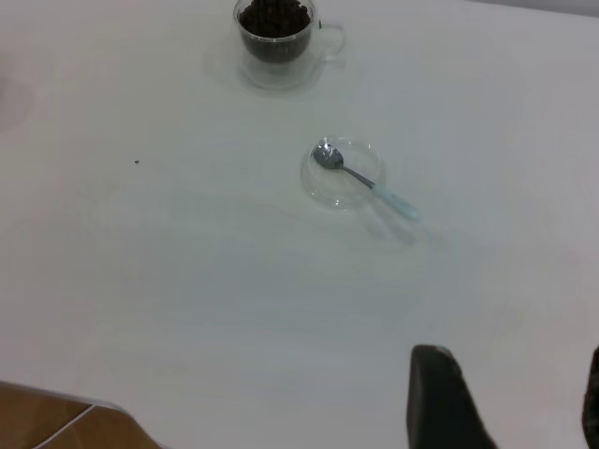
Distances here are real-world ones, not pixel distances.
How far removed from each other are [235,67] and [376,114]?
0.171m

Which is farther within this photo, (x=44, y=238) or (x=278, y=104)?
(x=278, y=104)

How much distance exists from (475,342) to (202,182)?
0.968ft

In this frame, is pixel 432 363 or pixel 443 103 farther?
pixel 443 103

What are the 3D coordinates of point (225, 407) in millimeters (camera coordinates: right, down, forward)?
(-55, 141, 454)

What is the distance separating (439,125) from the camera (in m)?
0.604

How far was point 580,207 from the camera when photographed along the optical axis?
55.0 centimetres

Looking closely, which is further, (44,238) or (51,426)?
(51,426)

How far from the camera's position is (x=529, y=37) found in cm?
67.3

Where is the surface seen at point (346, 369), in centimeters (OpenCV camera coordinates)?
(4.3, 11.5, 46.9)

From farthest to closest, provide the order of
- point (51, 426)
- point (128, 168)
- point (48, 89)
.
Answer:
point (51, 426)
point (48, 89)
point (128, 168)

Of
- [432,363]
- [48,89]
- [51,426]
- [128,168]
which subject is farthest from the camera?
[51,426]

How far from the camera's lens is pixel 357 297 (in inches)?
19.78

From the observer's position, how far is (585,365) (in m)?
0.470

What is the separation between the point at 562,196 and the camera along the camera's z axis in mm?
556

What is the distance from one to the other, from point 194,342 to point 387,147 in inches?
10.93

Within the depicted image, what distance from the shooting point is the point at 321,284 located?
50.9cm

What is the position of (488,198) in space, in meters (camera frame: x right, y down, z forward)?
(0.187, -0.031, 0.556)

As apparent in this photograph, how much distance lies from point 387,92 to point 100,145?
312 millimetres

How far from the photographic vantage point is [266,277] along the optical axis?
0.513 metres

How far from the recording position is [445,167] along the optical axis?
1.887 ft

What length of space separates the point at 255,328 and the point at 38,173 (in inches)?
10.87

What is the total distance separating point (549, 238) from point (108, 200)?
0.420m
